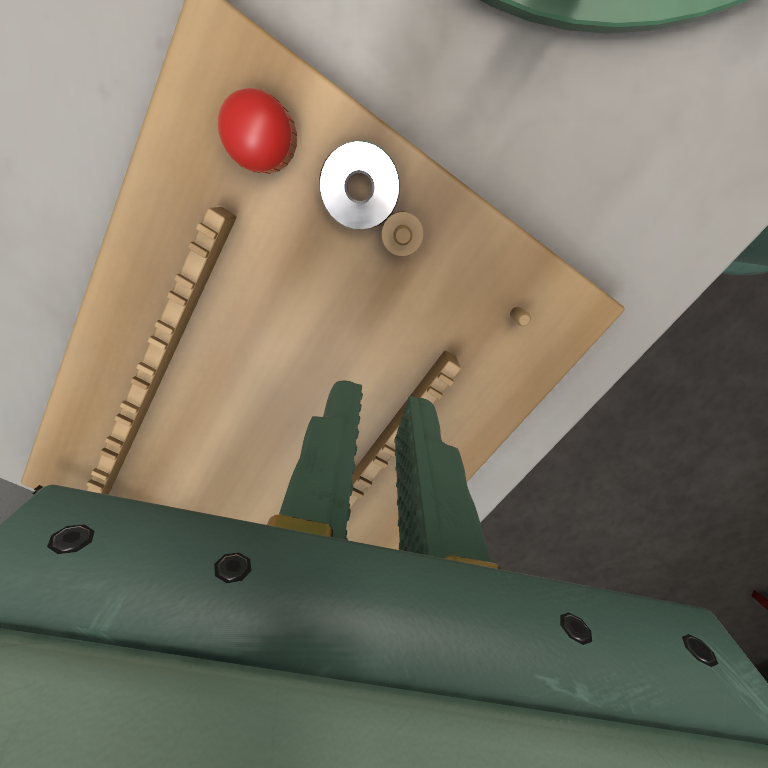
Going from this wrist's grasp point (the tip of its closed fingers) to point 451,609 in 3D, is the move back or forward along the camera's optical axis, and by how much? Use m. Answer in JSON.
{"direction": "back", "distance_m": 0.095}

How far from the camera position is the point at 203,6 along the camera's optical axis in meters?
0.153

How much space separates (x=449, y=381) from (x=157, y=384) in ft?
0.501

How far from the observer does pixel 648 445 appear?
120.7cm

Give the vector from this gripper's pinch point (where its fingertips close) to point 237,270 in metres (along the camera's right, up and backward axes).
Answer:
(-0.068, 0.065, -0.041)

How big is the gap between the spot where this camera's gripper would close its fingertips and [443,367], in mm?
59

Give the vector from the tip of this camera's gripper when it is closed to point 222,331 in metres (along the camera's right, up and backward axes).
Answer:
(-0.081, 0.037, -0.054)

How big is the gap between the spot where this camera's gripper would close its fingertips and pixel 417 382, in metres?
0.070

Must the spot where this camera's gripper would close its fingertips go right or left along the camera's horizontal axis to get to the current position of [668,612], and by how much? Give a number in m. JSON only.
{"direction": "right", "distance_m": 0.049}

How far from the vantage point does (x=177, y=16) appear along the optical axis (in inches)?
6.61

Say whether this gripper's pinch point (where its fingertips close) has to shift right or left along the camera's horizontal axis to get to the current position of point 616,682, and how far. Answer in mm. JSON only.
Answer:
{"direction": "right", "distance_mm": 33}

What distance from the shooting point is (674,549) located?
1.386 metres

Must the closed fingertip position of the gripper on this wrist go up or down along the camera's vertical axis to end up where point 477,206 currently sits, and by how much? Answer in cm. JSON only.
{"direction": "up", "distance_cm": 9.1}

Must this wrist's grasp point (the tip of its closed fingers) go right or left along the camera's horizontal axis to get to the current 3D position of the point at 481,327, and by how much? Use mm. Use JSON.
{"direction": "right", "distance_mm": 51}

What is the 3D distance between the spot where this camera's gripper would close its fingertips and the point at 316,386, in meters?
0.076

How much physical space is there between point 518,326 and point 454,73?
11.6cm

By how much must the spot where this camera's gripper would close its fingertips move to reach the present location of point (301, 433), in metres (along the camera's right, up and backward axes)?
(-0.046, -0.018, -0.080)

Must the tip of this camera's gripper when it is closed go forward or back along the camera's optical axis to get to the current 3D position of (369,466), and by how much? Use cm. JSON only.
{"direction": "forward", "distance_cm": 7.0}

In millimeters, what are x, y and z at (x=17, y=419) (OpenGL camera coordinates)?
(-226, -22, -249)

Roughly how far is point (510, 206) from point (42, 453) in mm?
295
